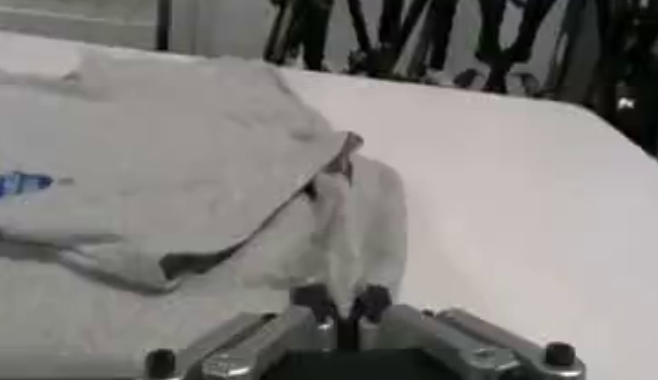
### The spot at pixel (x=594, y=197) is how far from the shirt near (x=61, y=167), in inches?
13.8

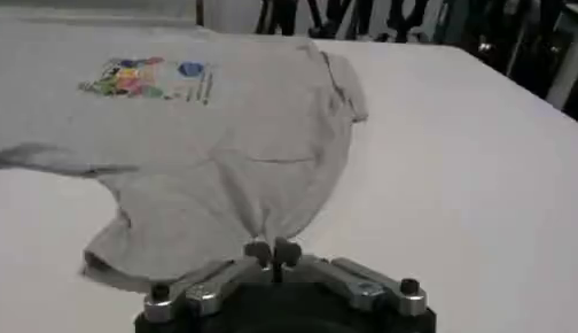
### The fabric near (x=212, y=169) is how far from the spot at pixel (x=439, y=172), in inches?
7.5

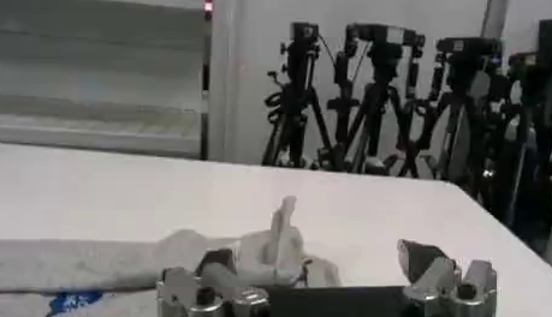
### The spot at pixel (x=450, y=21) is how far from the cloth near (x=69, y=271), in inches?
67.4

